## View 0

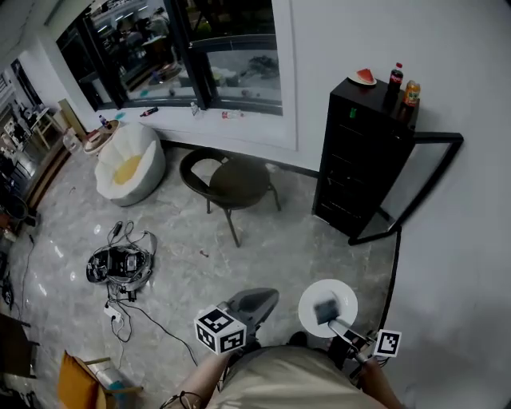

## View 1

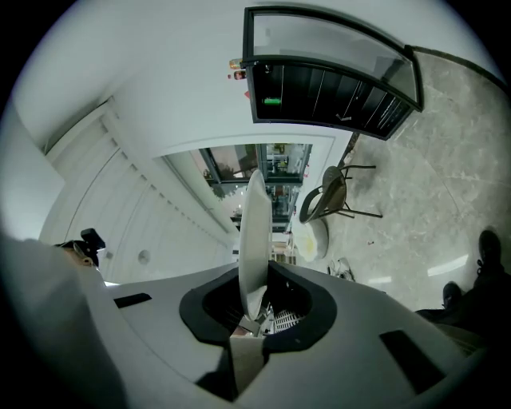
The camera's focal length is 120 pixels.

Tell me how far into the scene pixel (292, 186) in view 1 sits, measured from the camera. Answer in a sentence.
In camera coordinates, pixel (292, 186) in view 1 has a depth of 2.04 m.
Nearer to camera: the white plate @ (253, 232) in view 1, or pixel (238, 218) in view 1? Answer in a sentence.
The nearer to the camera, of the white plate @ (253, 232) in view 1 and pixel (238, 218) in view 1, is the white plate @ (253, 232) in view 1.
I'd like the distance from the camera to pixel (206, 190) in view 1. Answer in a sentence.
From where the picture was taken, pixel (206, 190) in view 1 is about 2.23 m away.
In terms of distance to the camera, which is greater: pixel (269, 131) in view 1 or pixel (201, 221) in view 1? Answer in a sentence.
Comparing how far pixel (269, 131) in view 1 and pixel (201, 221) in view 1 are from the camera, the farther is pixel (201, 221) in view 1.
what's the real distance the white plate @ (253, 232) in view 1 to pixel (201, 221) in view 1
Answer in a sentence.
Going straight from the white plate @ (253, 232) in view 1 to pixel (201, 221) in view 1 covers 3.31 m.
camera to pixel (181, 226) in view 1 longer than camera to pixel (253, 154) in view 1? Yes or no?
Yes.
